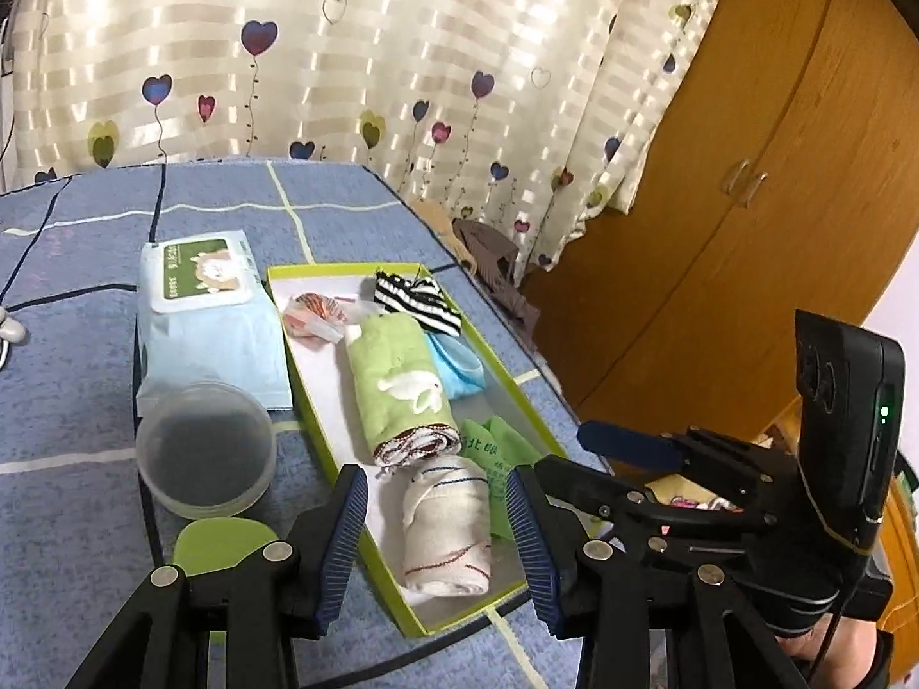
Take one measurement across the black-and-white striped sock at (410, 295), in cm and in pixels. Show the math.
Real size ~ 7.8 cm
Edges: (375, 280), (460, 317)
Size in the image = sqrt((460 - 375)**2 + (317 - 280)**2) = 93 px
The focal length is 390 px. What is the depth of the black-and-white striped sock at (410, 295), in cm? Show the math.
Depth = focal length * real size / size in the image = 390 * 7.8 / 93 = 32.7 cm
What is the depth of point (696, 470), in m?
0.168
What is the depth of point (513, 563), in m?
0.226
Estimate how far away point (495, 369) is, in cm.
31.5
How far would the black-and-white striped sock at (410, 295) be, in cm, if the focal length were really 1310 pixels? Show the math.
Depth = focal length * real size / size in the image = 1310 * 7.8 / 93 = 109.9 cm
